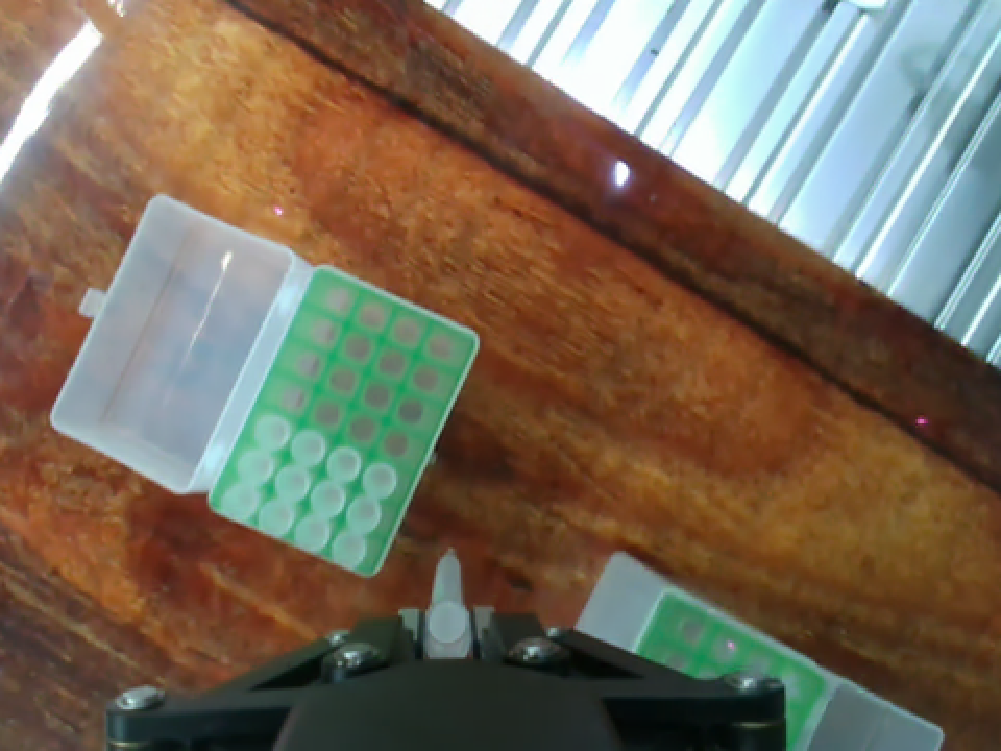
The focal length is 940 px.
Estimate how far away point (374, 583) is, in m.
0.572
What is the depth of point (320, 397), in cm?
43.5
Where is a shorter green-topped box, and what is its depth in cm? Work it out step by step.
Position in the image: (263, 384)
Edge pixels: (207, 490), (307, 265)
Apparent span = √((307 - 207)² + (490 - 265)²) = 246 px
True span ≈ 11.8 cm
Depth = focal length × true span / apparent span = 940 × 11.8 / 246 = 45.1 cm
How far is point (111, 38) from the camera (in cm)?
56.9
